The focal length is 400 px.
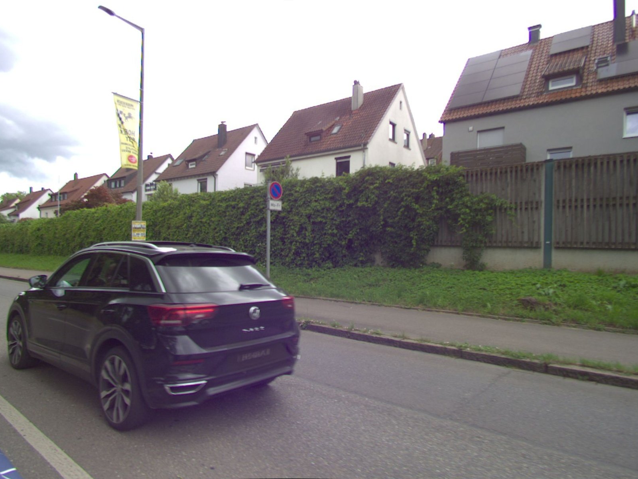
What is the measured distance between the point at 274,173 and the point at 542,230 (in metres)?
22.9

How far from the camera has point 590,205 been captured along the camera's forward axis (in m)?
9.39

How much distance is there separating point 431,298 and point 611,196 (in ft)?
14.5

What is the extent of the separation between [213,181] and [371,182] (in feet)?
82.9

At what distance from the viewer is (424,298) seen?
923 cm

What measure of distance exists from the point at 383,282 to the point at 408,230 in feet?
5.37

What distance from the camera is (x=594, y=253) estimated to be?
9.38 m

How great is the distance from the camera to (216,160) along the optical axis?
119ft

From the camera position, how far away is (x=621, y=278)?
8.81 metres

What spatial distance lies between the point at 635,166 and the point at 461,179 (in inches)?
138

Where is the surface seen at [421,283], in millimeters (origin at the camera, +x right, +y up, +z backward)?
(2606, -1093, -10440)

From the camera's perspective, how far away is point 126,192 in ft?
145

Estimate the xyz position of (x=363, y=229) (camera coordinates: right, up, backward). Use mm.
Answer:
(1366, 307, -12593)

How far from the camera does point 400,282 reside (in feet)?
38.7

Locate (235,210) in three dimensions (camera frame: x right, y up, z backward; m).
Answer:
(-3.41, 1.14, -15.97)

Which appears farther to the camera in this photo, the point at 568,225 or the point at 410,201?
the point at 410,201

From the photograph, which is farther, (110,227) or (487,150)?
(110,227)

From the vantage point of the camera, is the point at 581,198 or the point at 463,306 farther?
the point at 581,198

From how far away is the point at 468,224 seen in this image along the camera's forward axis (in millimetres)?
10651

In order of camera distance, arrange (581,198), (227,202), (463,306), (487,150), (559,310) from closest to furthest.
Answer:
(559,310)
(463,306)
(581,198)
(227,202)
(487,150)

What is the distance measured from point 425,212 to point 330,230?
309 cm

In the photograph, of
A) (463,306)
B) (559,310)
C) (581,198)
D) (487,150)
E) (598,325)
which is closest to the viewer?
(598,325)

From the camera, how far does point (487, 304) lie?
8484mm
